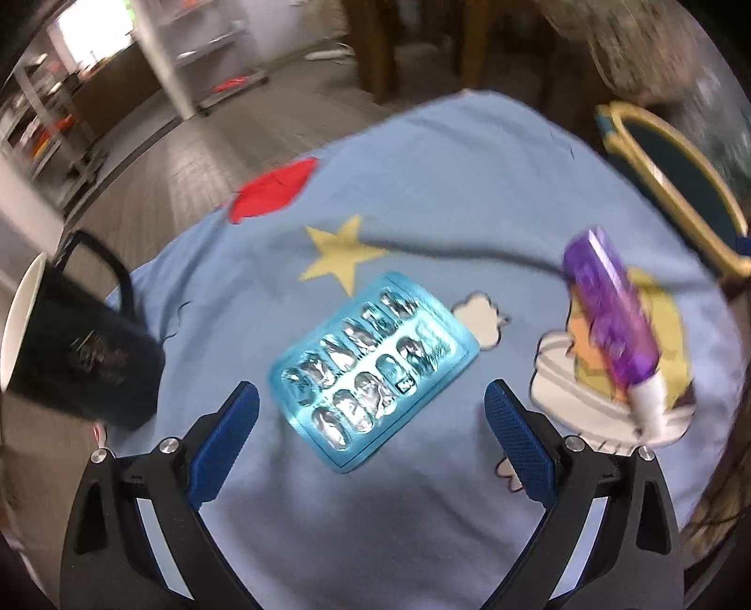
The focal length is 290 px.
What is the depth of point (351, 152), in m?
0.22
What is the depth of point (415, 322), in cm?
14.7
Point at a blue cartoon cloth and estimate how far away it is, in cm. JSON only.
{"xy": [473, 194], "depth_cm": 18.2}
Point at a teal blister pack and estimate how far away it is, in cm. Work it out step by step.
Pixel: (358, 376)
Opposite edges: (328, 319), (413, 415)
Size in the image = sqrt((413 - 328)^2 + (415 - 319)^2) = 128 px
Actual size: about 6.6 cm
Depth = focal length * actual size / size in the image = 290 * 6.6 / 128 = 15.0 cm
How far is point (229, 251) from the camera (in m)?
0.18
